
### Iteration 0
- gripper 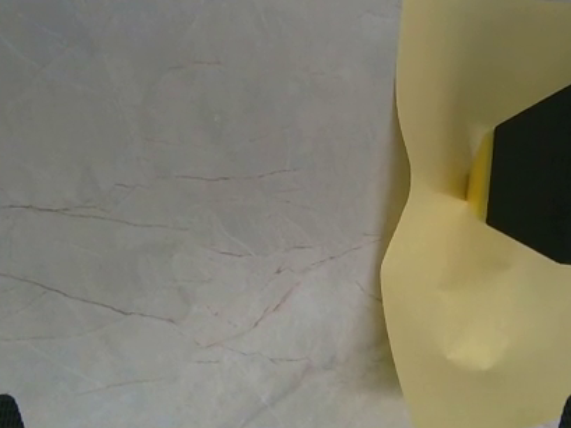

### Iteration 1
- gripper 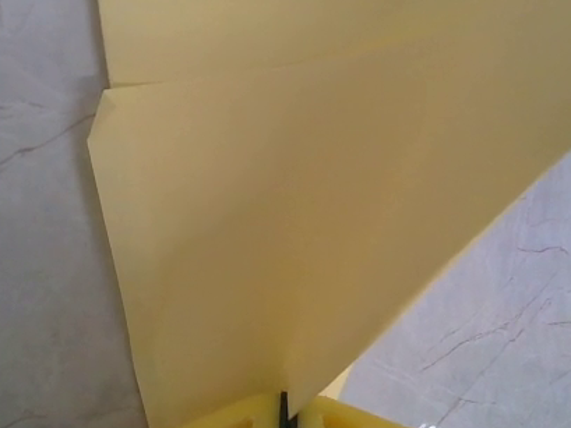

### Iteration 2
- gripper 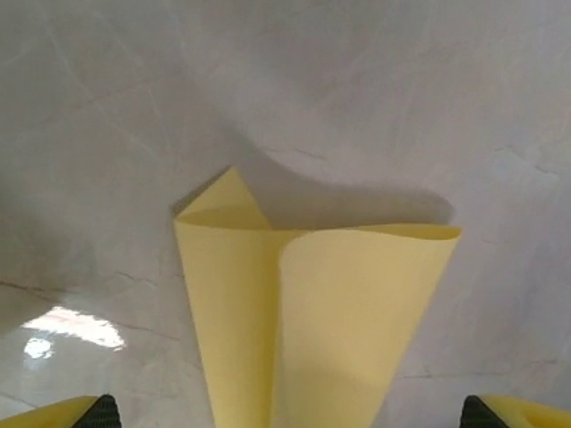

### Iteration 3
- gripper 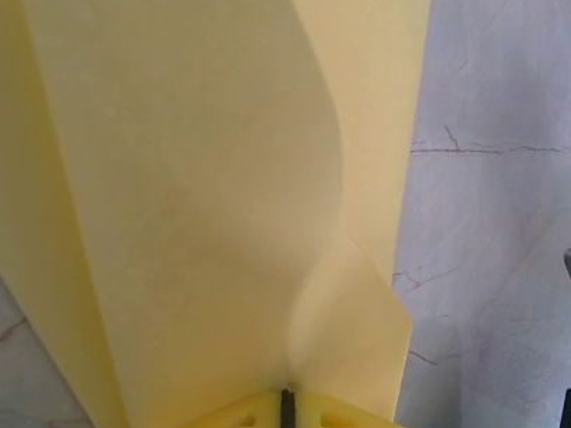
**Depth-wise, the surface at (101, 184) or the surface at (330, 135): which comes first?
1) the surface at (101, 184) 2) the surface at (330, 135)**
1)

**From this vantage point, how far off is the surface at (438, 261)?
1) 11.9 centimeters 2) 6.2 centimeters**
1)

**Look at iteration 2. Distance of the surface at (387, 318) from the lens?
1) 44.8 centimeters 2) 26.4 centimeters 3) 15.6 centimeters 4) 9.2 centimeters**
3)

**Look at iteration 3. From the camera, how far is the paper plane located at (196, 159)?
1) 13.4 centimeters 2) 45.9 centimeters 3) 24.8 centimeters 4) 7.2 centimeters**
4)

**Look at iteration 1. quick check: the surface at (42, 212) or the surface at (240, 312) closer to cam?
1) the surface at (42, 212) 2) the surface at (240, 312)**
1)

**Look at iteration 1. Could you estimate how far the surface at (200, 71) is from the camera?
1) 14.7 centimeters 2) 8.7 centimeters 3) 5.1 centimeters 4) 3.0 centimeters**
2)

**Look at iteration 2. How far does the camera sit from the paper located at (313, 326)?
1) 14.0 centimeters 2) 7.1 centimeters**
1)

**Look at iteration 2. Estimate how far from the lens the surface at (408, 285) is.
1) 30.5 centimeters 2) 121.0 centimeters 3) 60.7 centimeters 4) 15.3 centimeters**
4)

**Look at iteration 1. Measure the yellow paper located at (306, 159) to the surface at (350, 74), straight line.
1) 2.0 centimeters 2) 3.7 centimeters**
1)

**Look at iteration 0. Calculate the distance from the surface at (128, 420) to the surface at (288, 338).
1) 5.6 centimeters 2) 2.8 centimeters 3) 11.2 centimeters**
1)

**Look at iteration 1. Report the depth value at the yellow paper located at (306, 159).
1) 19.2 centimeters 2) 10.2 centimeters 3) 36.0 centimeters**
2)

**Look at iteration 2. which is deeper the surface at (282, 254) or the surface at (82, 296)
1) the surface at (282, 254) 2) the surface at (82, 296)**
1)

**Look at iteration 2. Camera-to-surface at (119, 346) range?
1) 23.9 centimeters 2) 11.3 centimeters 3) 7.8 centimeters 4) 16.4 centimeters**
2)

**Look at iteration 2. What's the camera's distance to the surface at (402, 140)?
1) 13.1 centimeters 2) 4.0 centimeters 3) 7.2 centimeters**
1)

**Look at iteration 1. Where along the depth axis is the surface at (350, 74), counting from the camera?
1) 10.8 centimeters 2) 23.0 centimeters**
1)

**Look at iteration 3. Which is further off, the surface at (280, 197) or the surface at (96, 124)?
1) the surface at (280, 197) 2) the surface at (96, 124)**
1)

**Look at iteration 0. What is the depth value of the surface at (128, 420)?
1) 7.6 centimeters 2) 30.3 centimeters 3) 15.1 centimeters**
3)

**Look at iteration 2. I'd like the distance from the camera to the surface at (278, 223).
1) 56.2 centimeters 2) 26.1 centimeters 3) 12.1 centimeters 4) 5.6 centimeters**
3)

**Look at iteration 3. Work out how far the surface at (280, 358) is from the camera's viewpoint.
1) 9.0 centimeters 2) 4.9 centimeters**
1)

